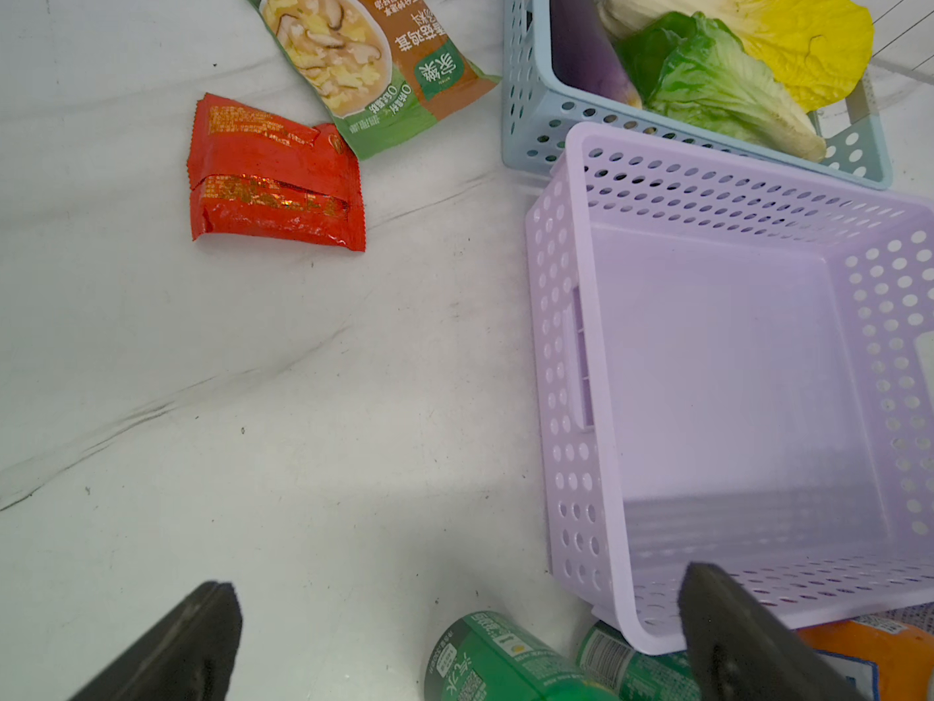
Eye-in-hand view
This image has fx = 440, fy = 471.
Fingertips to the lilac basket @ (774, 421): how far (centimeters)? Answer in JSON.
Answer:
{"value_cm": 37.7}
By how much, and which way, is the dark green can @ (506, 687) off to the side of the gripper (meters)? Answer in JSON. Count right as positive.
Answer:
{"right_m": 0.031}
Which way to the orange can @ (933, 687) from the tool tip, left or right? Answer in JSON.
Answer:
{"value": "right"}
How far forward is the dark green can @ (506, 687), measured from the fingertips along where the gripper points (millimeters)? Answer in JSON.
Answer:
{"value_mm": 39}
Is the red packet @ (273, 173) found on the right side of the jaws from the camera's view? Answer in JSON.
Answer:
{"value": false}
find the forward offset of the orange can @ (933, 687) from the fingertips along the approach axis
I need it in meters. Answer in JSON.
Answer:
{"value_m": 0.046}
